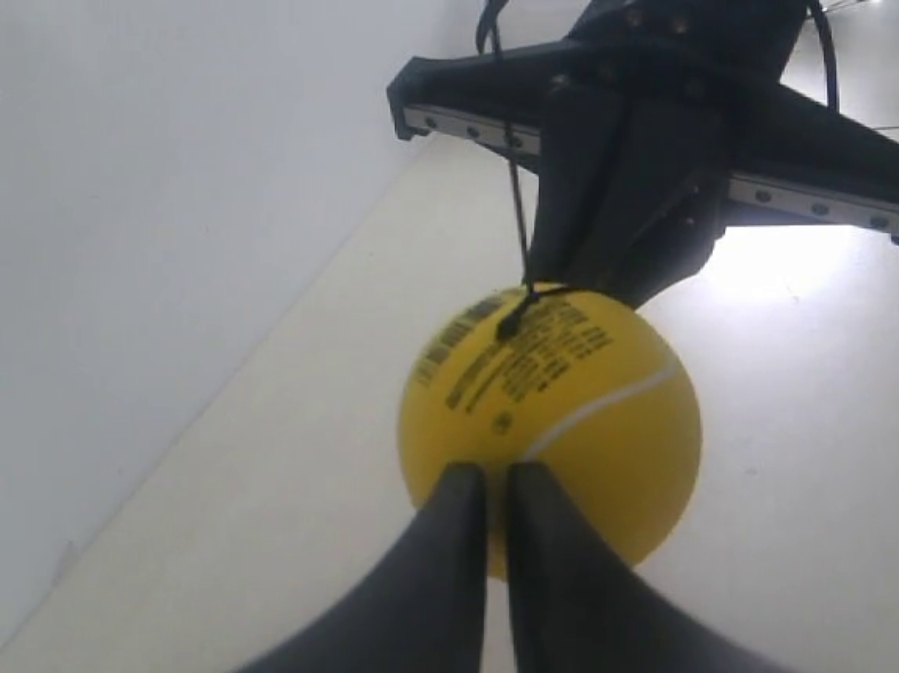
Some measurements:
EE-frame delta to the ball near (548, 424) (metres): 0.007 right, 0.015 up and 0.013 forward
